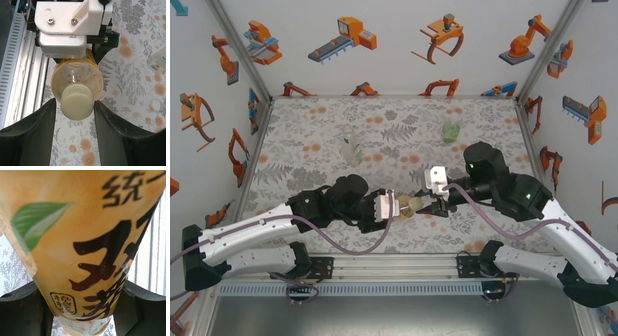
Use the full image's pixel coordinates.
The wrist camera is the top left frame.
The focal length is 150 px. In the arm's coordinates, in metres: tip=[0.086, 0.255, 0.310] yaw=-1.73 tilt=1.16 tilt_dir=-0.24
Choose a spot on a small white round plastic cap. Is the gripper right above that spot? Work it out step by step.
Small white round plastic cap: at (156, 104)
Where the gripper would land: (74, 103)
Offset right in the picture: about 0.314 m
Offset up in the picture: about 0.051 m
Picture right, in the arm's axes = (cos(yaw), sin(yaw)) = (cos(-1.73), sin(-1.73)) = (-0.159, -0.987)
Picture up, in the arm's axes = (-sin(yaw), cos(yaw)) = (0.987, -0.159)
Move = offset right * picture right + offset up * picture up = 0.314 * (-0.159, -0.987) + 0.051 * (0.987, -0.159) = (0.000, -0.318) m
Goal = tip + move = (0.086, 0.255) + (0.000, -0.318) = (0.086, -0.063) m
Length of the move = sqrt(0.000^2 + (-0.318)^2) = 0.318 m
Lined up (within 0.02 m)? 0.318 >= 0.02, so no
